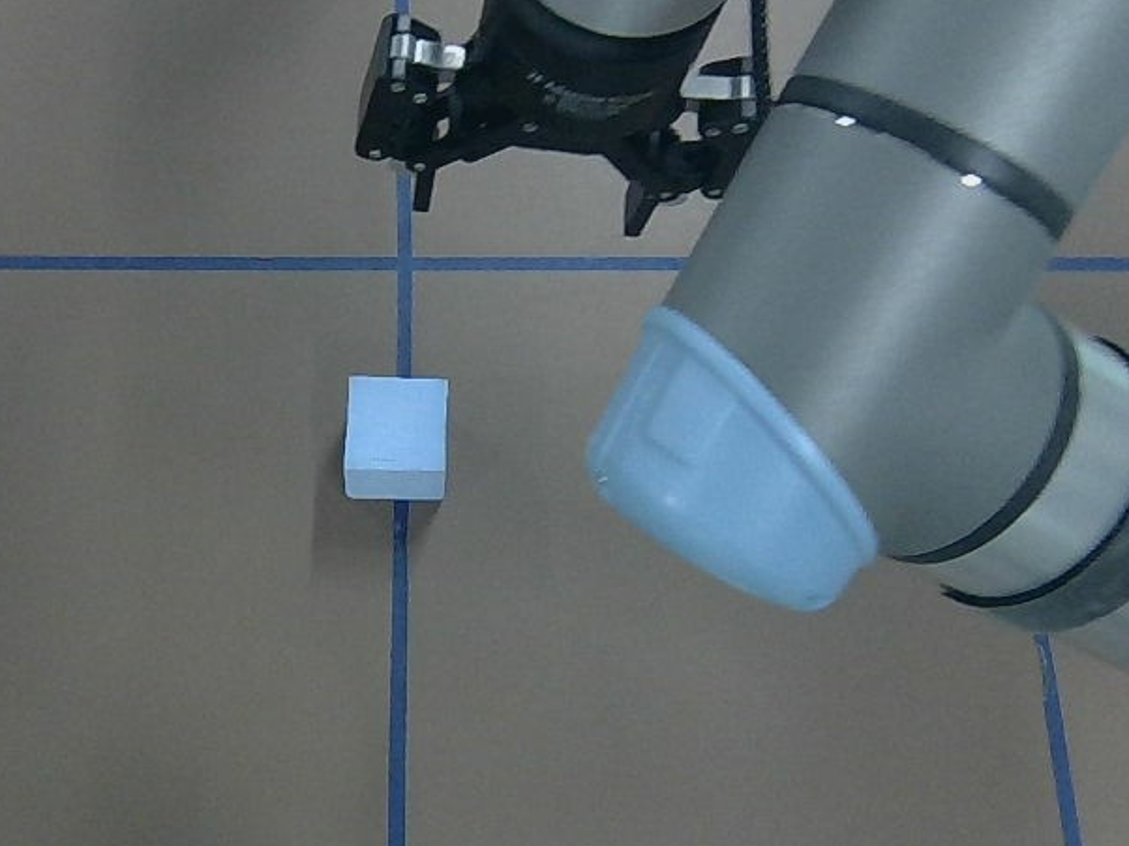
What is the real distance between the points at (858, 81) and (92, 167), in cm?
72.4
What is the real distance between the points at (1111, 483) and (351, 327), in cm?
60.8
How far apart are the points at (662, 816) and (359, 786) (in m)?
0.180
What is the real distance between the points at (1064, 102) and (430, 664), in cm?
57.9
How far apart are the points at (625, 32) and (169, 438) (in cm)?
53.0
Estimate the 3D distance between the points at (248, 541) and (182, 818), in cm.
17.1
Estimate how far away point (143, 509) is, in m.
0.831
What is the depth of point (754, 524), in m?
0.300
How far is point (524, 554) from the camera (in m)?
0.823
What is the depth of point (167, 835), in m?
0.765
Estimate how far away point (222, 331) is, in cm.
88.3
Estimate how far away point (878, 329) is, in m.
0.291
